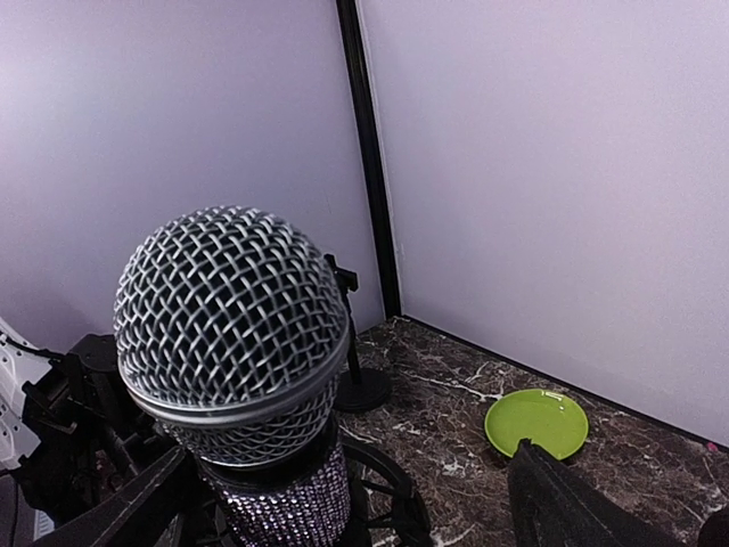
| distance camera to the spot at pixel (376, 112) | 77.4 cm |
| the spot at pixel (501, 64) observed depth | 50.3 cm |
| nearest pick (the spot at pixel (59, 66), the spot at pixel (400, 138)) | The spot at pixel (59, 66) |
| closest to lens, the spot at pixel (461, 255) or the spot at pixel (17, 291) | The spot at pixel (17, 291) |
| the spot at pixel (191, 222) camera distance | 7.3 cm |
